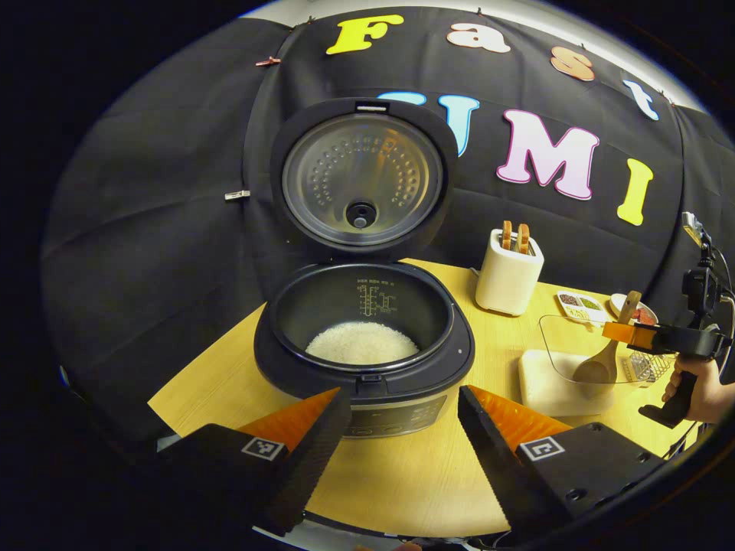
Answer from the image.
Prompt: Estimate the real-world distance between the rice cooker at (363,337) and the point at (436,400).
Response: roughly 19.3 centimeters

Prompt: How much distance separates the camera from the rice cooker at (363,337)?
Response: 35.6 centimeters, roughly.

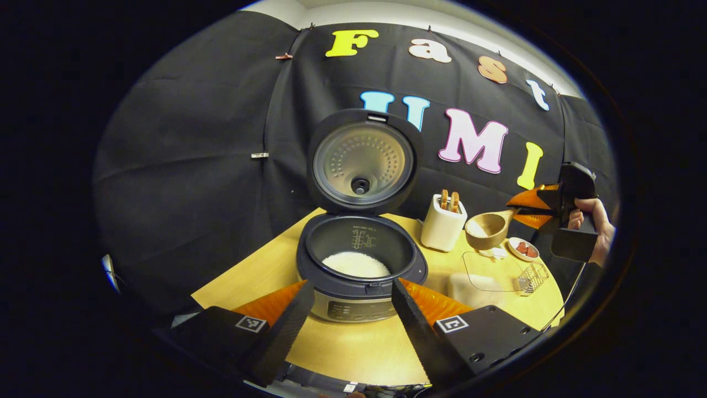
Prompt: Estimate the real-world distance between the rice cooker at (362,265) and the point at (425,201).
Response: roughly 54.8 centimeters

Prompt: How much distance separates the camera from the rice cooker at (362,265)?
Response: 38.4 centimeters, roughly.

